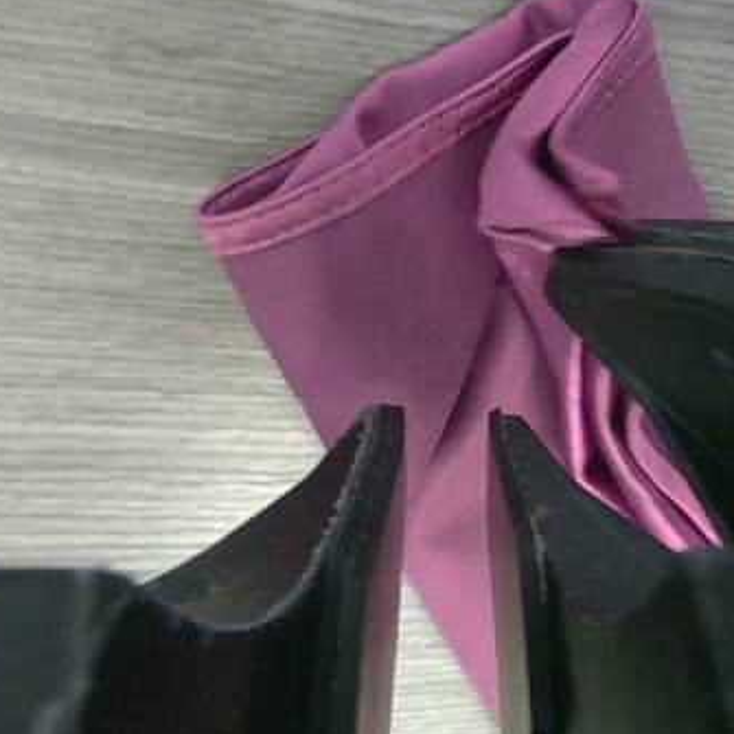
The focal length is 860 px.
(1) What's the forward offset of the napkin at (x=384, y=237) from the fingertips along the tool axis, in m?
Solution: 0.034 m.
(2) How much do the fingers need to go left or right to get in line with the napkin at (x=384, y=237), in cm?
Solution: 1.1 cm left.
